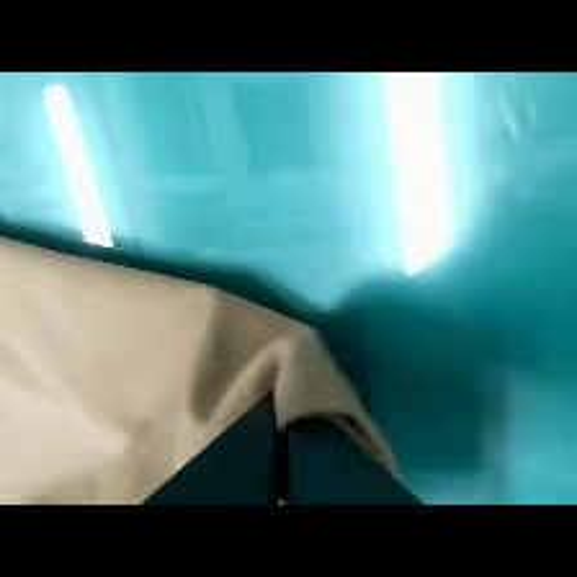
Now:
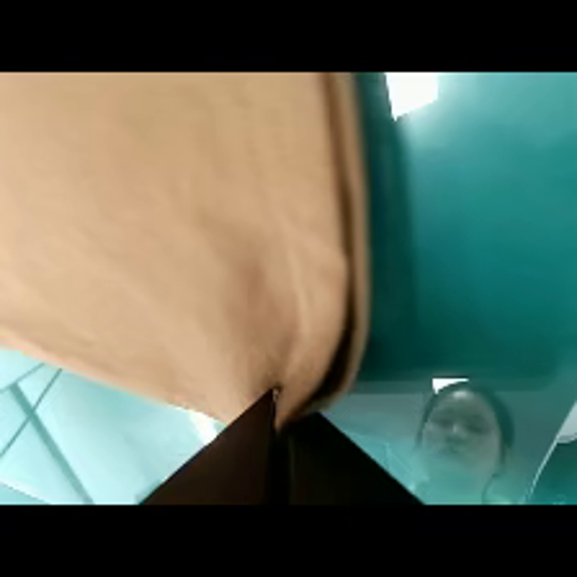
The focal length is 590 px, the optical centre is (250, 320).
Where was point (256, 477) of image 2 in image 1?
on the gripper
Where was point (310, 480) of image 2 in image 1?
on the gripper
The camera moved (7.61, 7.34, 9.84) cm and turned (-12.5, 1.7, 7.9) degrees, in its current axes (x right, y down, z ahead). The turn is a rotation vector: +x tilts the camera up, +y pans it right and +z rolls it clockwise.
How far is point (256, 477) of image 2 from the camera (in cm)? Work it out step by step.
Same point in image 1: it moves with the camera, so can't triangulate
Depth by eye ≈ 11.2 cm
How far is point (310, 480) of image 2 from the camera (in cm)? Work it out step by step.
Same point in image 1: it moves with the camera, so can't triangulate
Depth by eye ≈ 11.8 cm
